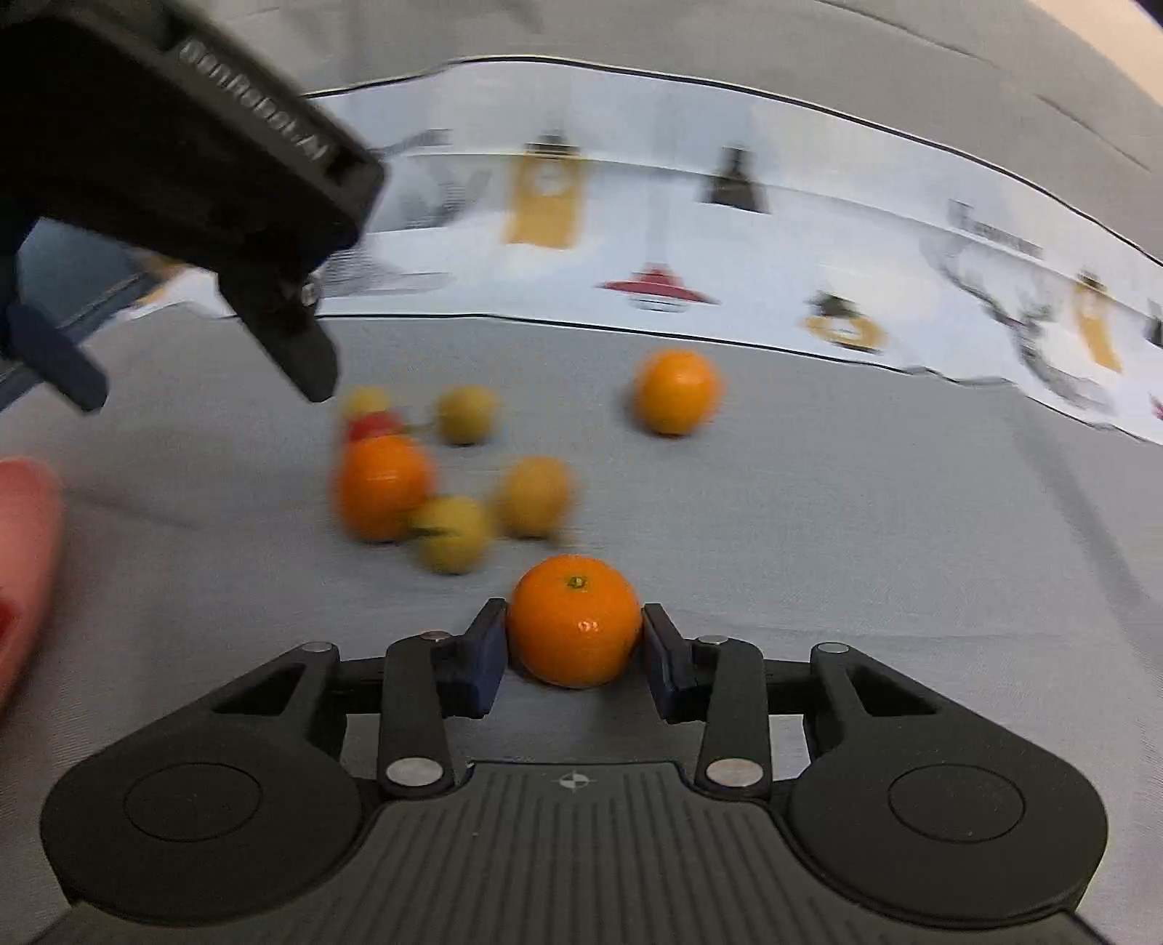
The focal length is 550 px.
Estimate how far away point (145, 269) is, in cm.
37.9
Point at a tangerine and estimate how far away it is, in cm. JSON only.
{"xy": [575, 629], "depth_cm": 12.1}
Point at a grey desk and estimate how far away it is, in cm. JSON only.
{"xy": [873, 546], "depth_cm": 19.2}
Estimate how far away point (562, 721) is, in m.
0.140
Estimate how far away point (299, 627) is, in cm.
15.7
